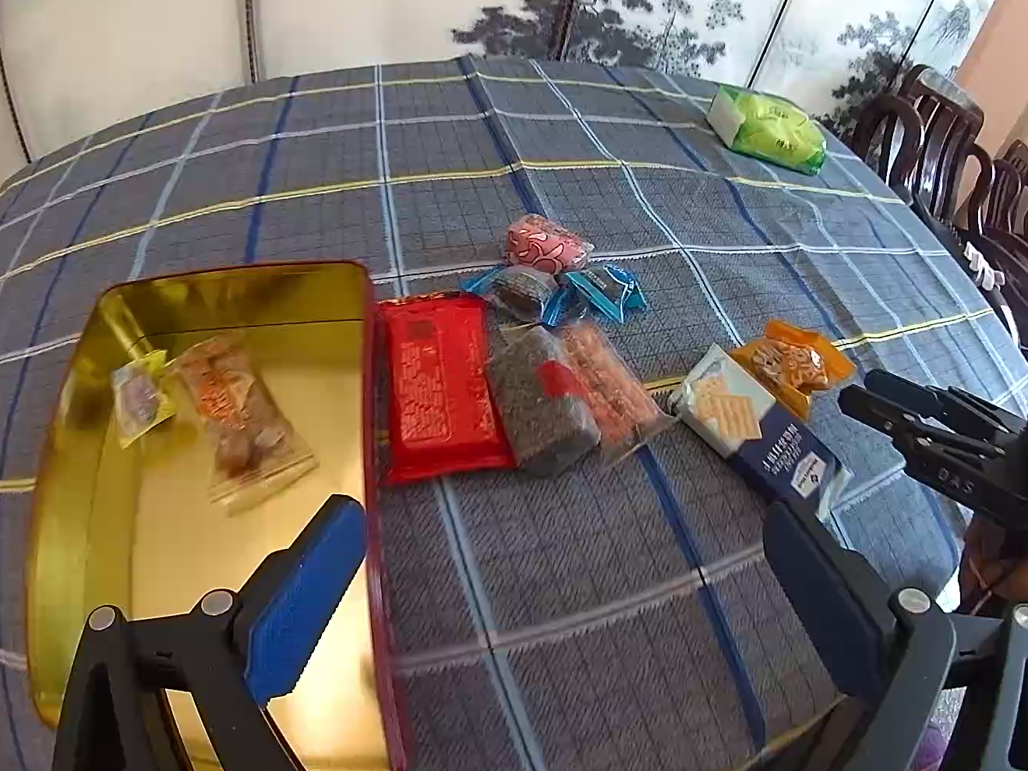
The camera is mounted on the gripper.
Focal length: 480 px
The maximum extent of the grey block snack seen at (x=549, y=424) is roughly 7 cm.
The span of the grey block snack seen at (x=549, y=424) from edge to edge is 4 cm.
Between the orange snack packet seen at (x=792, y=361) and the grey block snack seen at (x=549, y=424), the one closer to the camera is the grey block snack.
